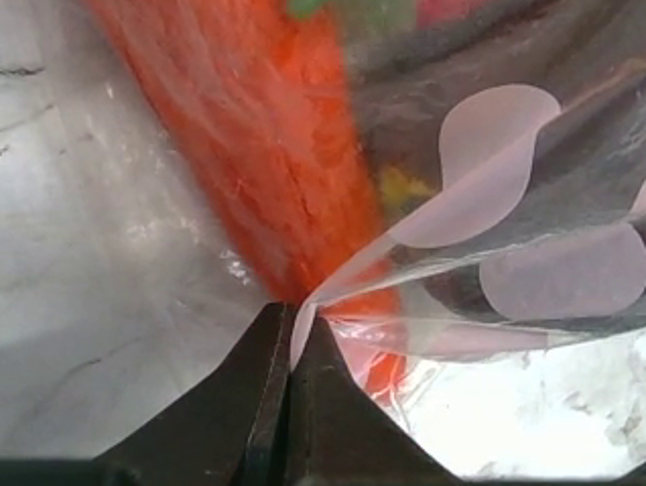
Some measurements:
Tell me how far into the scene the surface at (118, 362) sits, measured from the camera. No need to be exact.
Looks like 15 cm.
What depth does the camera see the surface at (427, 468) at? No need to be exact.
8 cm, roughly.
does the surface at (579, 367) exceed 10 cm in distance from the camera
yep
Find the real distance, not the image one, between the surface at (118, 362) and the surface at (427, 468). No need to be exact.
My estimate is 9 cm.
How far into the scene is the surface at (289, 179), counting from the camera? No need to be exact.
The depth is 14 cm.
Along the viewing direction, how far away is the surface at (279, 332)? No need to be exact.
I'd say 13 cm.
